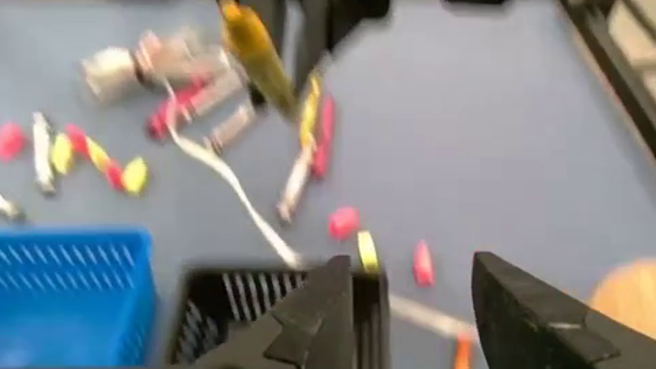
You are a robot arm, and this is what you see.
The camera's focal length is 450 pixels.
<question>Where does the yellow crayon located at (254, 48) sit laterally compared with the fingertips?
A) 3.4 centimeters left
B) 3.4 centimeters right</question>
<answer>A</answer>
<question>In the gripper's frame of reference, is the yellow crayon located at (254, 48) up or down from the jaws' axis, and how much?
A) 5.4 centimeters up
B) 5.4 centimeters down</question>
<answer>A</answer>
